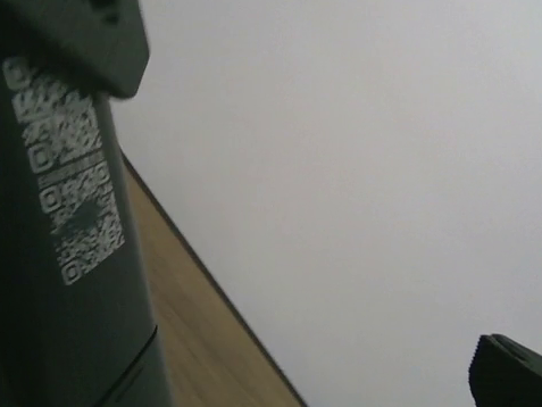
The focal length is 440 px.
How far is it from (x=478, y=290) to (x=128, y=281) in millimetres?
491

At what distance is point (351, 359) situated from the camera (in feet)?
1.841

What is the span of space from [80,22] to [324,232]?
1.554 ft

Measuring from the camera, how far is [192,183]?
55.9cm

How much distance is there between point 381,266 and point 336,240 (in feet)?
0.194

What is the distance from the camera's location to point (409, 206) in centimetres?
49.7

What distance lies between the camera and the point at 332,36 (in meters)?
0.473

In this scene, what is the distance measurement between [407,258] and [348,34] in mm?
256

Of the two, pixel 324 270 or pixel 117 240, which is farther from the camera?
pixel 324 270

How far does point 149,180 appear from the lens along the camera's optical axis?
57.4 cm

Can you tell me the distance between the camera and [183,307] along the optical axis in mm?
471

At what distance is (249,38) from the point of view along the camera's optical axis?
0.496m

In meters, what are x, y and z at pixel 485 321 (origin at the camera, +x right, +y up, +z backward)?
(0.242, -0.133, -0.506)

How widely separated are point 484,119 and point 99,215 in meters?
0.457

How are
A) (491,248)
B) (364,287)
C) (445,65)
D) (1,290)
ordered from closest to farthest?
(1,290) < (445,65) < (491,248) < (364,287)

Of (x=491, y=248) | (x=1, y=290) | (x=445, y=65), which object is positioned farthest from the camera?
(x=491, y=248)

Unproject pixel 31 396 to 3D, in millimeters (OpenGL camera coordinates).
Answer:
(-43, -35, -78)

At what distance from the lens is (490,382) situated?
8.8 cm

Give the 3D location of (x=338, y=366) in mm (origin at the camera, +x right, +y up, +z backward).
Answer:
(85, -208, -568)

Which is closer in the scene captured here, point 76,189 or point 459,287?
point 76,189

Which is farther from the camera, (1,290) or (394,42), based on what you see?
(394,42)

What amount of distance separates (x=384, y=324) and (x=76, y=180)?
0.514 meters

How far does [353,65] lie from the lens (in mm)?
475
